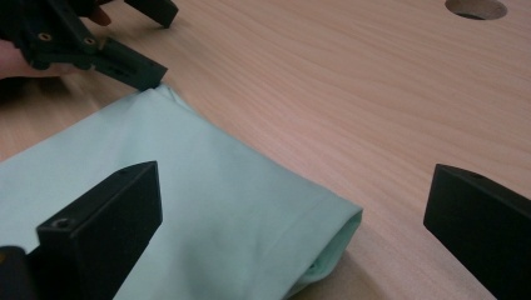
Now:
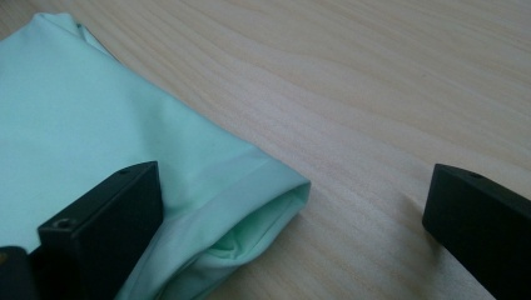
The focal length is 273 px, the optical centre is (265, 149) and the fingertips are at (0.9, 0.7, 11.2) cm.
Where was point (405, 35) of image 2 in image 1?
[437, 68]
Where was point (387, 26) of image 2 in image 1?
[424, 62]
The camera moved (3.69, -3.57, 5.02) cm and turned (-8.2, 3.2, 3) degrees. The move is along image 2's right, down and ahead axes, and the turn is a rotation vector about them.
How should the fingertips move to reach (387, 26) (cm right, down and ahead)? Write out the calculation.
Same point in image 1: (424, 62)
Lens distortion: small
Without the rotation = (424, 62) rotated by (8.2, -3.2, -3) degrees = (407, 12)
Shift in x = 407 - 387 = 20 px
Pixels from centre = 407 - 265 = 142 px
Depth = (focal length × move right - pixels from centre × move ahead) / shift = (273 × 3.69 - 142 × 5.02) / 20 = (1007.37 - 712.84) / 20 = 294.53 / 20 = 14.7 cm
Right of the camera = (x - centre x) × depth / focal length = (387 - 265) × 14.7 / 273 = 6.6 cm
Down from the camera = (y - centre y) × depth / focal length = (26 - 149) × 14.7 / 273 = -6.6 cm
Offset = (right, down, depth) - fingertips = (6.6, -6.6, 14.7) - (0.9, 0.7, 11.2) = (5.7, -7.3, 3.5) cm
Is that point where the fingertips would close? no
